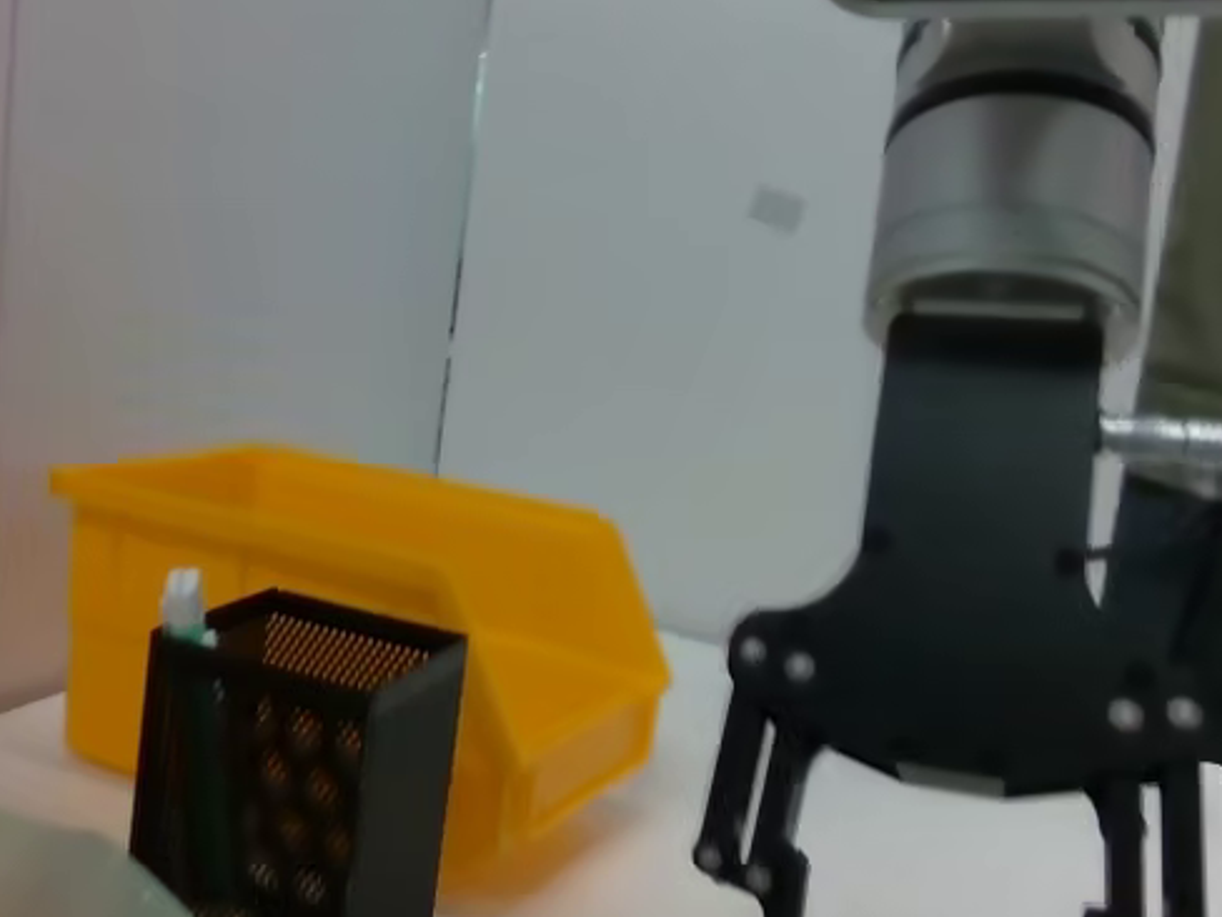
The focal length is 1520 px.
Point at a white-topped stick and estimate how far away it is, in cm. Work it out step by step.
Location: (181, 612)
Edge pixels: (181, 569), (181, 635)
Size in the image = 635 - 569 = 66 px
Real size ≈ 1.8 cm
Distance from the camera = focal length * real size / size in the image = 1520 * 1.8 / 66 = 41.5 cm
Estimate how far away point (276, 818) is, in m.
0.423
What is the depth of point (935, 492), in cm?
30.3
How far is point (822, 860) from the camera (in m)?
0.611
